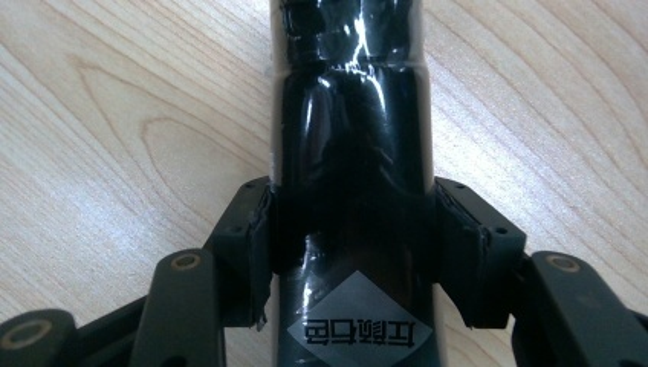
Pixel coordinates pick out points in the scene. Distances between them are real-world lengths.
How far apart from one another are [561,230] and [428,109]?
0.069 metres

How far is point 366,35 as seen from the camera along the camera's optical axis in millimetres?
74

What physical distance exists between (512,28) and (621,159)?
5.6cm

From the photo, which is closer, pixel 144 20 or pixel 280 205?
pixel 280 205

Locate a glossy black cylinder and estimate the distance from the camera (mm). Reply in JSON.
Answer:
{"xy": [350, 115], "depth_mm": 75}

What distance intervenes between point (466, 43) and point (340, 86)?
5.7cm

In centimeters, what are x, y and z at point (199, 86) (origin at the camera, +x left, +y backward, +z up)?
(4.0, -10.8, 3.1)

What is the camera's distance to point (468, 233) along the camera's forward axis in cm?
7.3

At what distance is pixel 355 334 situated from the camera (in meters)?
0.078

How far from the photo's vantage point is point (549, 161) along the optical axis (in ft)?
0.355

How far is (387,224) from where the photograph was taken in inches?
3.02

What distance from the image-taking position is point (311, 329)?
7.8 cm

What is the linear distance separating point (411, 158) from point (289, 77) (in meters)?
0.035

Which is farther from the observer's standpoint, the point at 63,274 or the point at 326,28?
the point at 63,274

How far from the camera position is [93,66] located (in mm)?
108

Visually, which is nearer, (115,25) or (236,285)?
(236,285)

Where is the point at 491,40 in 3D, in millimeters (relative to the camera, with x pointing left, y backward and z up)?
(-54, -106, 46)

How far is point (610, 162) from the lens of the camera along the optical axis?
10.8 cm
